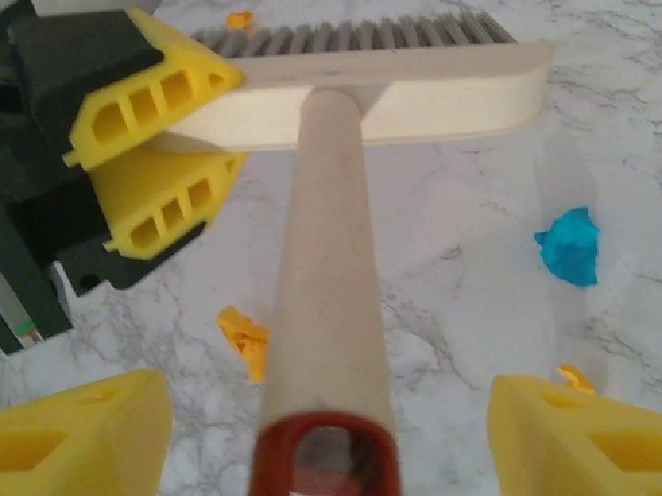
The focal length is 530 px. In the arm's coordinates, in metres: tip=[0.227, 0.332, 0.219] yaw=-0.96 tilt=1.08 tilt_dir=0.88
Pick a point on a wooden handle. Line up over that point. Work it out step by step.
Wooden handle: pixel (328, 364)
Where the gripper would land: (329, 399)
Error right in the image ≈ 0.004 m
Error up in the image ≈ 0.004 m
Image right, in the arm's axes = (cos(yaw), sin(yaw)) = (cos(-0.96), sin(-0.96)) = (0.574, -0.819)
Image up, in the arm's axes = (-sin(yaw), cos(yaw)) = (0.819, 0.574)
Move = error right * image right + error up * image up = 0.004 * (0.574, -0.819) + 0.004 * (0.819, 0.574) = (0.006, -0.001) m
Goal = tip + move = (0.227, 0.332) + (0.006, -0.001) = (0.233, 0.331) m
Length of the move = sqrt(0.006^2 + (-0.001)^2) = 0.006 m
Lined up to begin with (within 0.02 m)? 0.006 < 0.02, so yes
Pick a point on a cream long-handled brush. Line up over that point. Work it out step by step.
Cream long-handled brush: pixel (328, 89)
Where the gripper would land: (329, 399)
Error right in the image ≈ -0.013 m
Error up in the image ≈ 0.105 m
Image right, in the arm's axes = (cos(yaw), sin(yaw)) = (cos(-0.96), sin(-0.96)) = (0.574, -0.819)
Image up, in the arm's axes = (-sin(yaw), cos(yaw)) = (0.819, 0.574)
Move = error right * image right + error up * image up = -0.013 * (0.574, -0.819) + 0.105 * (0.819, 0.574) = (0.079, 0.071) m
Goal = tip + move = (0.227, 0.332) + (0.079, 0.071) = (0.306, 0.403) m
Length of the move = sqrt(0.079^2 + 0.071^2) = 0.106 m
Lined up to begin with (within 0.02 m)? 0.106 >= 0.02, so no
